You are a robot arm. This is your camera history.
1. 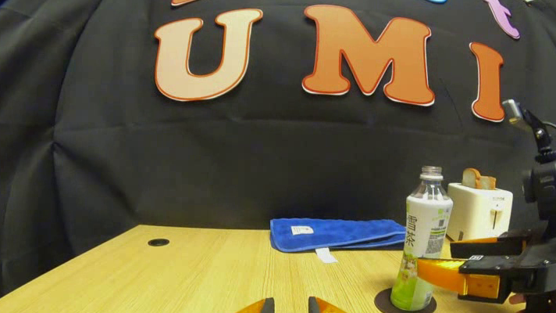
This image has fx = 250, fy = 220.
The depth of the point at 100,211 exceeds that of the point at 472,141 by 9.4 cm.
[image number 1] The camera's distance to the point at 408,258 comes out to 24.1 cm.
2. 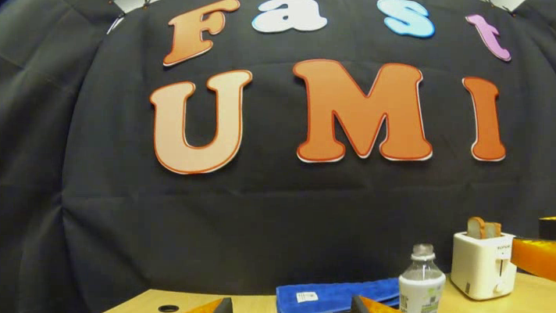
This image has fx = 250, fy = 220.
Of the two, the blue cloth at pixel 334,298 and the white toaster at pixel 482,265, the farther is the blue cloth.
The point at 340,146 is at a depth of 59.2 cm.
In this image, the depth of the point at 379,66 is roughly 62.7 cm.
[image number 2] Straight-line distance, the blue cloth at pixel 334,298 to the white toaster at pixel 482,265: 34.1 cm.
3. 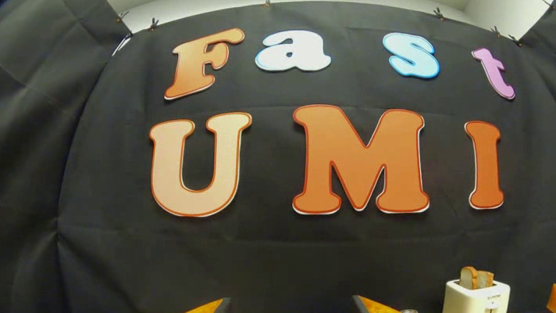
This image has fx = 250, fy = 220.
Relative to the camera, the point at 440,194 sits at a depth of 52.5 cm.
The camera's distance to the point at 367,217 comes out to 54.8 cm.
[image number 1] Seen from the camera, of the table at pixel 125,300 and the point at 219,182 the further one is the point at 219,182.
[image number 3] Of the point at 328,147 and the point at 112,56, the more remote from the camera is the point at 112,56.
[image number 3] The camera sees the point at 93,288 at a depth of 50.7 cm.
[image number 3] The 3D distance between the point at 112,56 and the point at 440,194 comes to 128.5 cm.
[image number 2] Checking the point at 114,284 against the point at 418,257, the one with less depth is the point at 418,257.
